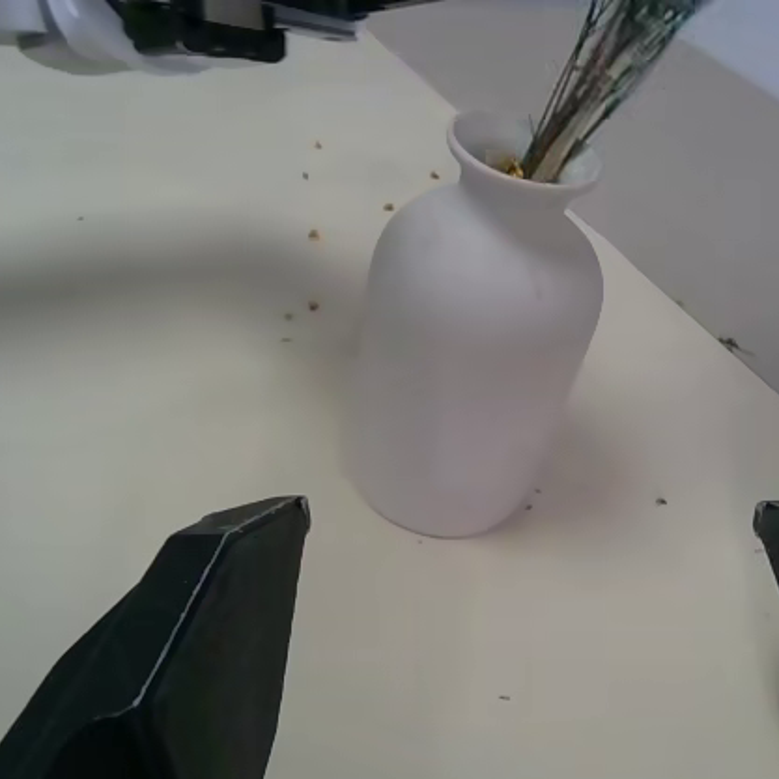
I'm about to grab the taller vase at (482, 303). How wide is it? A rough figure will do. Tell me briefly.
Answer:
I'd estimate 3 inches.
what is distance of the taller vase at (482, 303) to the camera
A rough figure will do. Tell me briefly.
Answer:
The taller vase at (482, 303) sits about 9 inches away.
